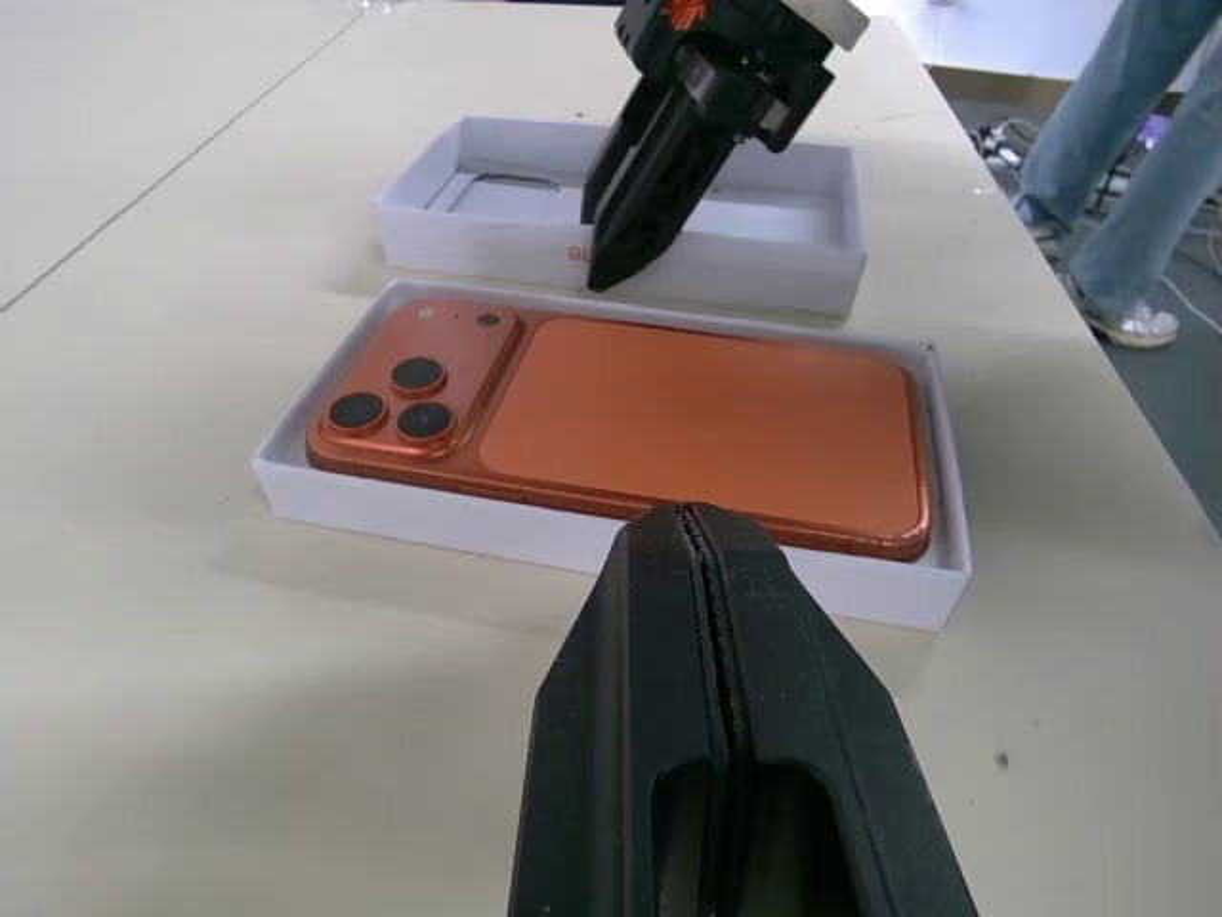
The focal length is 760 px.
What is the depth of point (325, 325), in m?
0.251
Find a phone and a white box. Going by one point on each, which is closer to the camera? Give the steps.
Phone: at (524, 405), depth ≈ 18.8 cm
White box: at (919, 593), depth ≈ 15.9 cm
Comparison: 15.9 < 18.8
Closer: white box
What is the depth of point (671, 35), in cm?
20.8
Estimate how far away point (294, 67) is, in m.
0.436
